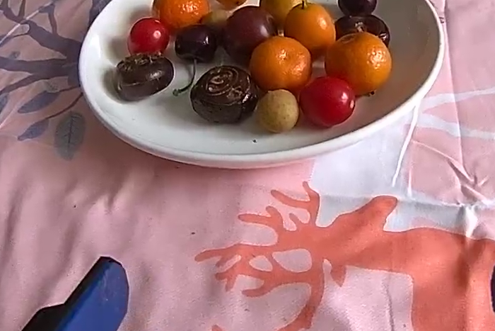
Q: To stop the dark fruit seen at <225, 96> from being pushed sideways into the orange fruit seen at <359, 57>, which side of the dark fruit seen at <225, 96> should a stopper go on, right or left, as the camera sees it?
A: right
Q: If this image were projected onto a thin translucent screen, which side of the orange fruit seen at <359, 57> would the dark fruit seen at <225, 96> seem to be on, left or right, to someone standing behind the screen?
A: right
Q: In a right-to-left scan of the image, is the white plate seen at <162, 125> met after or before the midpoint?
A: after
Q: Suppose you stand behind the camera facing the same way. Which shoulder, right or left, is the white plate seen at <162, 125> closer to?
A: left
